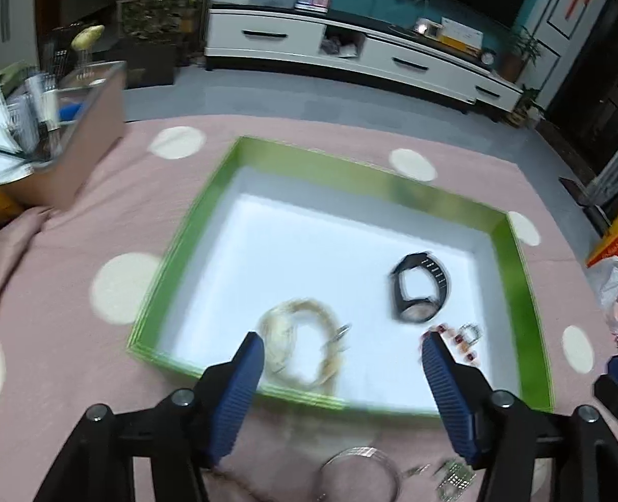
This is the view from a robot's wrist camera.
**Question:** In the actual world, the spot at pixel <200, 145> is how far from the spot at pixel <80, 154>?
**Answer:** 15.2cm.

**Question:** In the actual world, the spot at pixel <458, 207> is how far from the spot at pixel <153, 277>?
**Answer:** 28.9cm.

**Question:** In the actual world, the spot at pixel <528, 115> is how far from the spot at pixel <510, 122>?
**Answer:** 34.0cm.

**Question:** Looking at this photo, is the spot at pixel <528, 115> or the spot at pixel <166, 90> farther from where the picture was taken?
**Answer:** The spot at pixel <528, 115>.

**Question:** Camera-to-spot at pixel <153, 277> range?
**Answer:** 24.4cm.

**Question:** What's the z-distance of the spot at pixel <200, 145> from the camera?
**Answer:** 35.7cm.

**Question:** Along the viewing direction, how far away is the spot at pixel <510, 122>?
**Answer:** 193.3cm.

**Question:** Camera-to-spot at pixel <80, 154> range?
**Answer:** 26.5cm.

